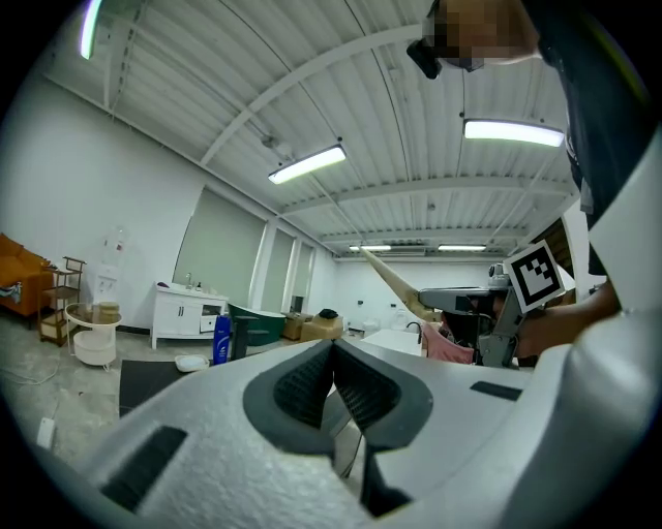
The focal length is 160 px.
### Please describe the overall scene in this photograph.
The photograph is a wide-angle view of a large indoor space with white walls and a ribbed ceiling fitted with bright linear lights. A pale gripper with dark jaws fills the foreground, and a person leans in at the upper right. Various furnishings stand along the walls in the background.

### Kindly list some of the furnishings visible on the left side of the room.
An orange seat, a small round table, a shelved stand and a white cabinet.

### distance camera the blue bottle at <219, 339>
0.44m

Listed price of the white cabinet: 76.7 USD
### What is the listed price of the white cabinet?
76.7 USD

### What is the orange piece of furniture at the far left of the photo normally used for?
It is normally used for sitting and resting.

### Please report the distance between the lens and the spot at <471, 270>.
3.70m

